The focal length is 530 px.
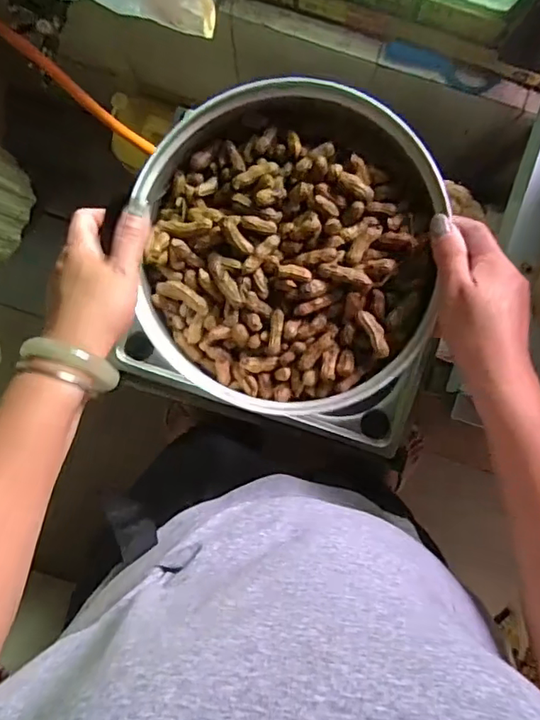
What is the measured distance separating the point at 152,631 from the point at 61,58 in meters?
0.907

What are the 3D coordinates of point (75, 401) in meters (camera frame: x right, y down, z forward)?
(-0.136, 0.029, 0.373)

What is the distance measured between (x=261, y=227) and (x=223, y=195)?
0.045m

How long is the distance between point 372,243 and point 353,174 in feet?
0.185

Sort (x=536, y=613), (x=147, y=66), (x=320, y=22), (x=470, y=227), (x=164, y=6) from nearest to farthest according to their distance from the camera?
(x=536, y=613) → (x=470, y=227) → (x=164, y=6) → (x=320, y=22) → (x=147, y=66)

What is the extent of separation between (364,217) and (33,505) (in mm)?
326

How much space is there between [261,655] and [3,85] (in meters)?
1.149

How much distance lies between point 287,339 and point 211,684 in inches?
11.12

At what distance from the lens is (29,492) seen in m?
0.347

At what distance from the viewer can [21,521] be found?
34.5cm

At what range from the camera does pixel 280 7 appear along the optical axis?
671 millimetres

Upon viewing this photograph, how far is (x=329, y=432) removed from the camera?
747mm

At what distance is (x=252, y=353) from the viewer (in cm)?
45.0

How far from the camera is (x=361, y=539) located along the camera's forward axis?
0.328 meters

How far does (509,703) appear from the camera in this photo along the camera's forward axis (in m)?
0.181

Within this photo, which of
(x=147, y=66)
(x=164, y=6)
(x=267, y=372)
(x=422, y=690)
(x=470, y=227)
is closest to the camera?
(x=422, y=690)

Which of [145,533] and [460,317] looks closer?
[460,317]

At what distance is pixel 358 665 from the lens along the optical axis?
0.193 m

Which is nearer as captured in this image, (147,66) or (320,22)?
(320,22)

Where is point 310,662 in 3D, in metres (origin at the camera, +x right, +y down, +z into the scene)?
(0.014, 0.109, 0.193)

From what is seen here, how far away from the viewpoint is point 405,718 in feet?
0.573

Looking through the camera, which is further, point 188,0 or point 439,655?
point 188,0

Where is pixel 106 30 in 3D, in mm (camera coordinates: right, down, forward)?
(-260, -525, 850)
